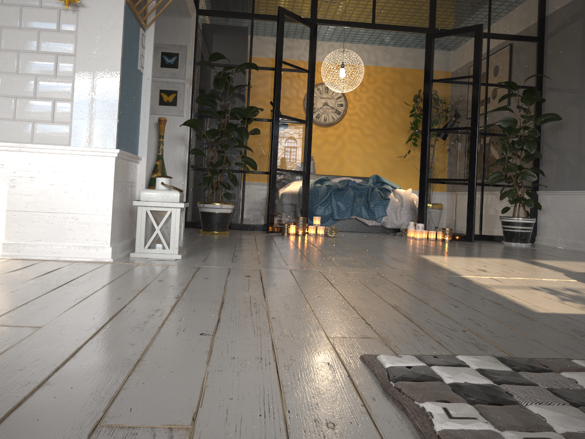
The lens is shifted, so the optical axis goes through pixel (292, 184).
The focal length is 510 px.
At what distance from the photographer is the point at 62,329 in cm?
137

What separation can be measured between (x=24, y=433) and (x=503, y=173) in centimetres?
576

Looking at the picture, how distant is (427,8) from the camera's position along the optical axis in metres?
5.75

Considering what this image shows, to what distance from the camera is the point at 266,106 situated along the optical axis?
556 cm

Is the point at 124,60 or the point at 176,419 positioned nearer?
the point at 176,419

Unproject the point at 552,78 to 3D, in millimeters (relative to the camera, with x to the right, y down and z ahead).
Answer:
(2911, -1191, 5666)

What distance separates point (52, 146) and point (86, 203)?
1.11 feet

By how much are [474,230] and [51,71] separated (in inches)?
168

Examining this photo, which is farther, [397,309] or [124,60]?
[124,60]

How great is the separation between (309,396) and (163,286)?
3.90 feet

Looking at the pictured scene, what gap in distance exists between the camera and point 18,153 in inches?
104

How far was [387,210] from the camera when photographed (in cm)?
602

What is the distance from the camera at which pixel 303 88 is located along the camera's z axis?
5.47m

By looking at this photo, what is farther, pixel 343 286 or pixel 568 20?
pixel 568 20

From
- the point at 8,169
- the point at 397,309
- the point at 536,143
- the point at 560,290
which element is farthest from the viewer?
the point at 536,143

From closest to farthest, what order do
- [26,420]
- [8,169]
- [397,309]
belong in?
[26,420] → [397,309] → [8,169]

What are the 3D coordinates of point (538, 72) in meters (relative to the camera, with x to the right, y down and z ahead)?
(2.84, -1.30, 5.84)

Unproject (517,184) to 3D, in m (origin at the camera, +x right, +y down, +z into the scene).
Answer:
(2.42, -0.01, 5.42)

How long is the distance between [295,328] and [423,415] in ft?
2.11

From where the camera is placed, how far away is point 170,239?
2914mm

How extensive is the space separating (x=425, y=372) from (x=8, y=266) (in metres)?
2.07

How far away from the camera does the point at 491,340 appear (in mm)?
1481

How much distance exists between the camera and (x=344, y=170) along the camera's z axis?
328 inches
